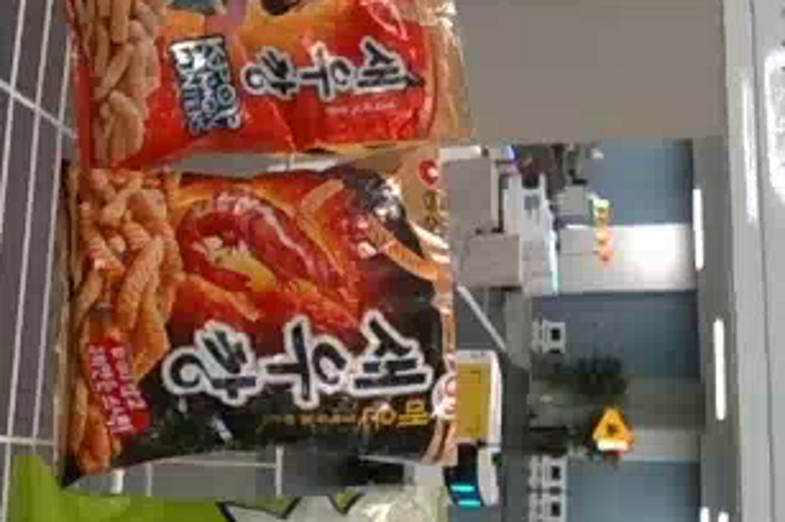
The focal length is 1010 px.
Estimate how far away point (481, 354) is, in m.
4.961
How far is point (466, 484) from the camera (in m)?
4.809
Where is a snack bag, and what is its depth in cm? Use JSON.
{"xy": [262, 310], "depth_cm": 50.8}
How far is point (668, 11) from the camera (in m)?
1.721
